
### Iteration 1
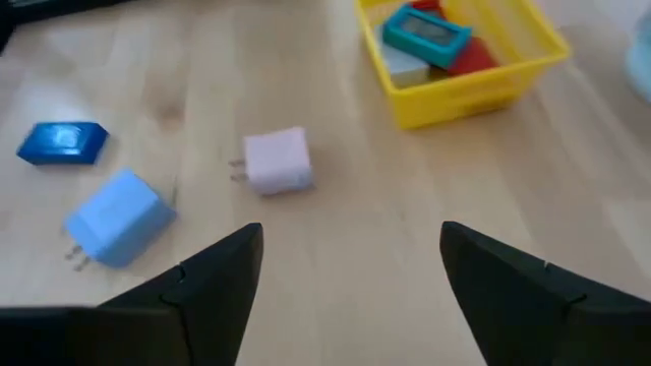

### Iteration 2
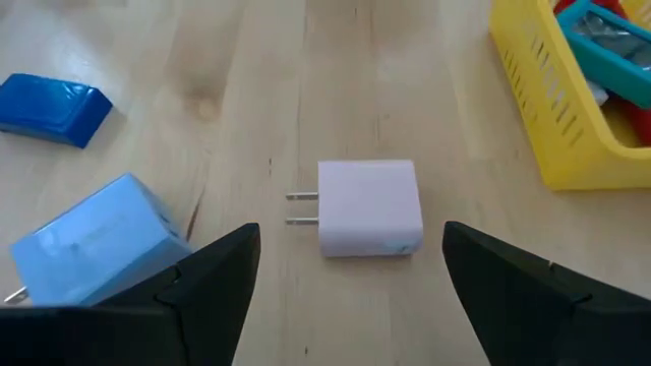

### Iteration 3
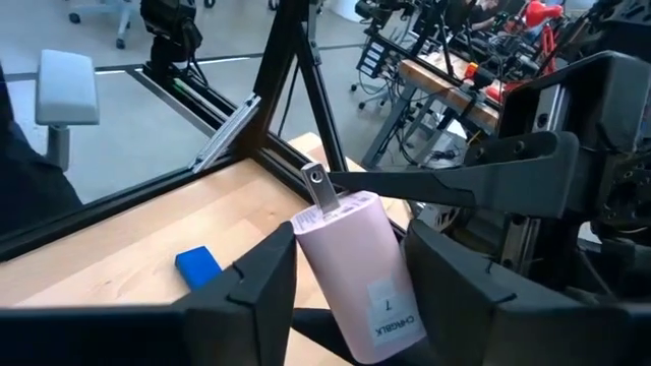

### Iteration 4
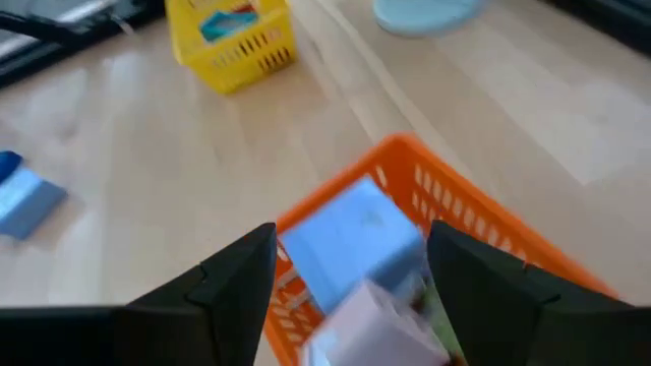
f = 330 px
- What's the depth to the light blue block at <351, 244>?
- 14.8 cm
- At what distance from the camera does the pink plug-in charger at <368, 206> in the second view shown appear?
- 13.5 cm
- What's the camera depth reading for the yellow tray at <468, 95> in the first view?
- 21.9 cm
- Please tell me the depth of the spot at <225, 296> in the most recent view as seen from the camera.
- 6.5 cm
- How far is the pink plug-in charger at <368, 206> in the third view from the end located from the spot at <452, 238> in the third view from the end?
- 4.1 cm
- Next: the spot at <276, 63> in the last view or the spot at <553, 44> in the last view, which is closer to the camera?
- the spot at <553, 44> in the last view
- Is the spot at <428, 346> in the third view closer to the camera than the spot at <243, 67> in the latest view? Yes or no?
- yes
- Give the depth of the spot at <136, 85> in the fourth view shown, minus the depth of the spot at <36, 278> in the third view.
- 9.2 cm
